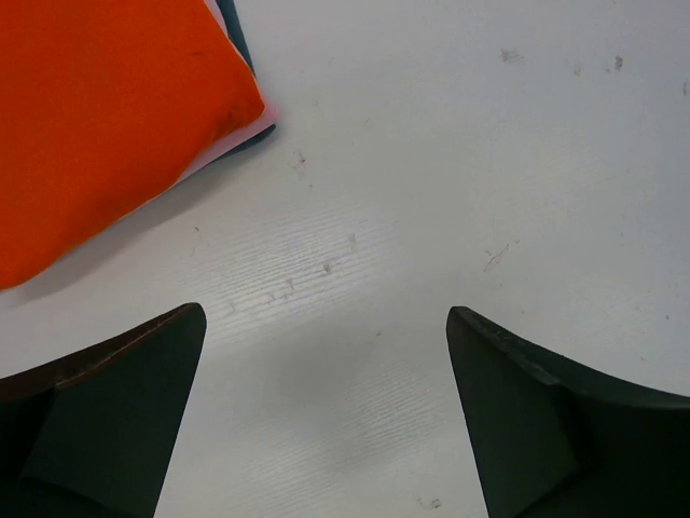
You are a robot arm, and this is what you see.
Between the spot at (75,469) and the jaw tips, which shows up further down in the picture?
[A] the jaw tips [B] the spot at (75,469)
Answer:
[B] the spot at (75,469)
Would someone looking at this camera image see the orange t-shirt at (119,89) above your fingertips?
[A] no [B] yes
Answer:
[B] yes
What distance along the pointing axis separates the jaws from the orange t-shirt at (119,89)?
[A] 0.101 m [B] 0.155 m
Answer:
[B] 0.155 m
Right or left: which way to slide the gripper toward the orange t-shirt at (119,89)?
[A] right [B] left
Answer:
[B] left
